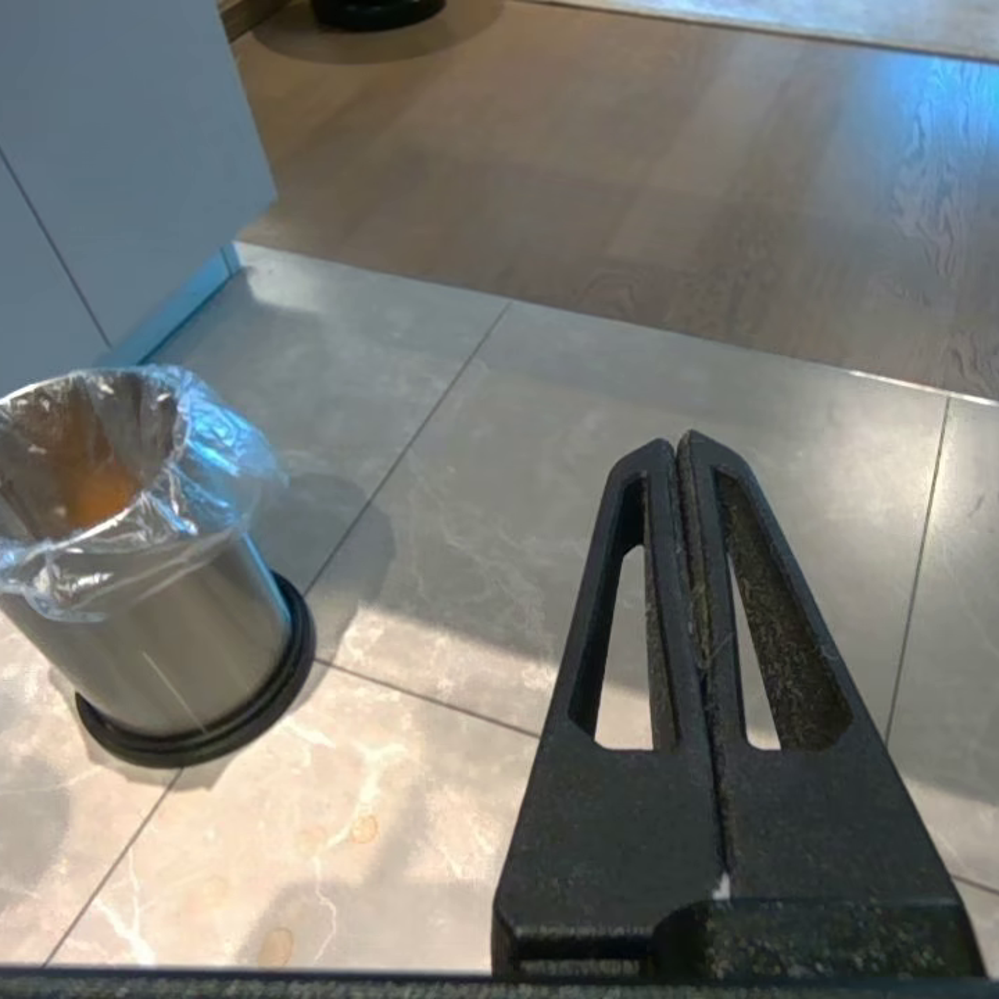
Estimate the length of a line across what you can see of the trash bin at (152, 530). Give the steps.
True span ~ 23.3 cm
Edges: (43, 654), (248, 424)
Span in pixels = sqrt((248 - 43)**2 + (654 - 424)**2) = 308 px
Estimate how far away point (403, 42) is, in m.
1.718
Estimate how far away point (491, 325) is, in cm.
116.3
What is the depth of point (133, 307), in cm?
103.9
